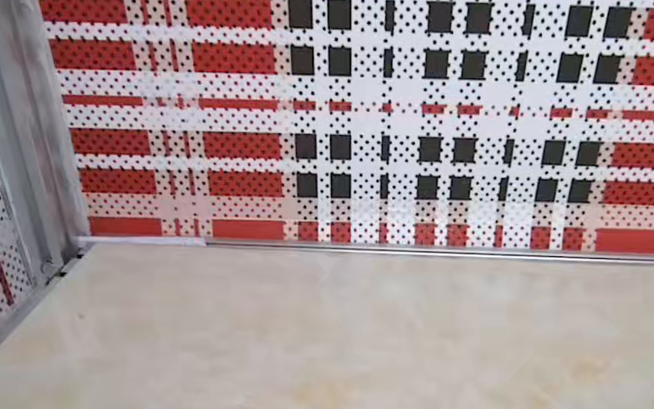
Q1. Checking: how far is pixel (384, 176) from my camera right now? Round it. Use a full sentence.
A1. Seen from the camera, pixel (384, 176) lies at a depth of 20 inches.

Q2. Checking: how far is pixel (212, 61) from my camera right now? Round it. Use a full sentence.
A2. Seen from the camera, pixel (212, 61) lies at a depth of 19 inches.

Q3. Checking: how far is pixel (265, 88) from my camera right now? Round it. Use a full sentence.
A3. Seen from the camera, pixel (265, 88) lies at a depth of 19 inches.

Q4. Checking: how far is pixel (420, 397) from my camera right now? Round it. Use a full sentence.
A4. Seen from the camera, pixel (420, 397) lies at a depth of 13 inches.

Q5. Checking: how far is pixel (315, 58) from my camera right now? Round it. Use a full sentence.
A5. Seen from the camera, pixel (315, 58) lies at a depth of 19 inches.

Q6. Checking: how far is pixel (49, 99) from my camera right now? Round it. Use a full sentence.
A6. Seen from the camera, pixel (49, 99) lies at a depth of 20 inches.

